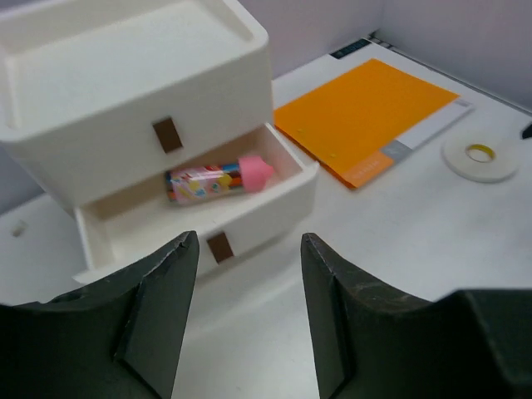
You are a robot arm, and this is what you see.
### Which vertical direction in the frame gets the drawer at (x=122, y=226) over to the brown handle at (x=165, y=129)?
up

### The drawer at (x=122, y=226) is fixed in place; which horizontal direction should the white tape roll be shifted to reach it?
left

### Is the white tape roll too wide to fit in a gripper that opens to 8 cm?
yes

### For horizontal centring in the photo, must the brown handle travel left or right?
right

### So to get the white tape roll to the brown handle, are we moving it closer to the camera or farther from the camera?
closer

### On screen, must the white tape roll move down or up to reach the drawer at (x=122, y=226)?
down

